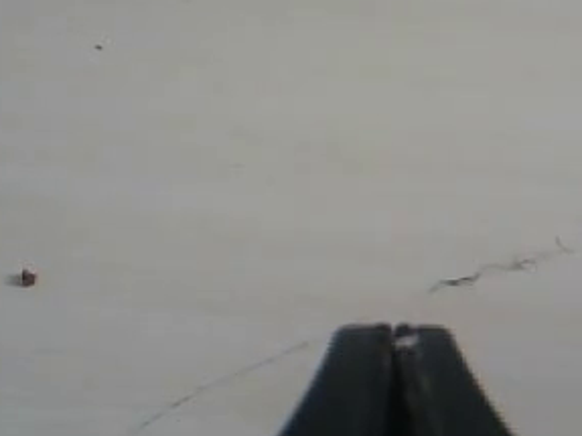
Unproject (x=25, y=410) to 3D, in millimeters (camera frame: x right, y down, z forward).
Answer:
(-86, 62, 347)

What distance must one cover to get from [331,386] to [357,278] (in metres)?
0.289

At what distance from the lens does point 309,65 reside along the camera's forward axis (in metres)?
0.511

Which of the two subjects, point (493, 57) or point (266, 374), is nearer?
point (266, 374)

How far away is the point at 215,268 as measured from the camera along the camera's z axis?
0.396 metres

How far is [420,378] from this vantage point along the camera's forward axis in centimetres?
10.1

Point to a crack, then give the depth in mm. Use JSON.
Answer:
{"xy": [497, 268], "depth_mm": 391}

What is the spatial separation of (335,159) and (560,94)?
0.126 meters

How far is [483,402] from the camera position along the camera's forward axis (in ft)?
0.312

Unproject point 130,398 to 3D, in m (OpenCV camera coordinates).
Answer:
(-0.053, 0.060, 0.349)

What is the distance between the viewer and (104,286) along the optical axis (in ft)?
1.280

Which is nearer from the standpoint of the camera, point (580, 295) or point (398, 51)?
point (580, 295)

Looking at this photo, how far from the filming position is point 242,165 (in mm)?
447

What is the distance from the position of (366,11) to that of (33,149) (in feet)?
0.665

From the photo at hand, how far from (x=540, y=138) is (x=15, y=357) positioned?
24.5 cm

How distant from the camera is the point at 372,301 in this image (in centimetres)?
38.0

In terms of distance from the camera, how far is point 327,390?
9.9 centimetres

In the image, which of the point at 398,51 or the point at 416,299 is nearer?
the point at 416,299
